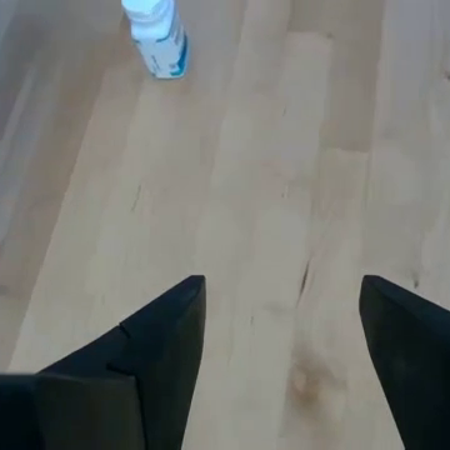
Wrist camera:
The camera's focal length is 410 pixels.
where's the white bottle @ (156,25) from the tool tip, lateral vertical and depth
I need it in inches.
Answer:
Travel 3.5 in left, 4.1 in up and 11.8 in forward.
